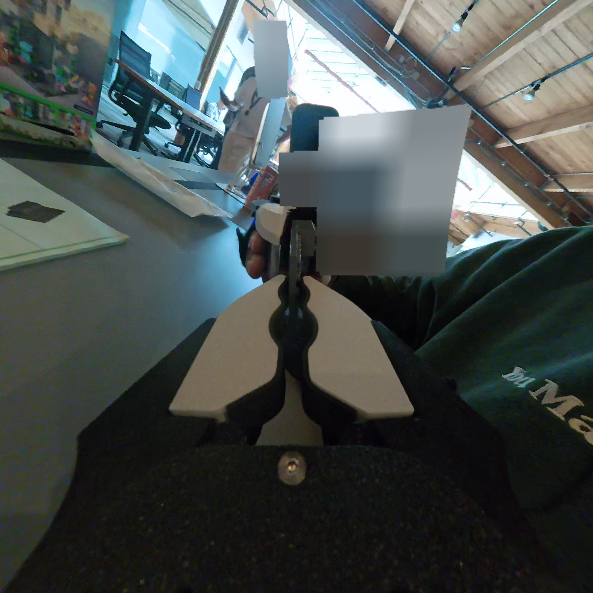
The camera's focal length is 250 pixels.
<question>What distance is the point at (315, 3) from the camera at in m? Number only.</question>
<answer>3.74</answer>
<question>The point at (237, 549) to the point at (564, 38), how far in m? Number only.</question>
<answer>4.64</answer>
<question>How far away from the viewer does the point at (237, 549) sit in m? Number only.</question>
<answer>0.04</answer>
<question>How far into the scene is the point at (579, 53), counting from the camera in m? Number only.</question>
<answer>2.61</answer>
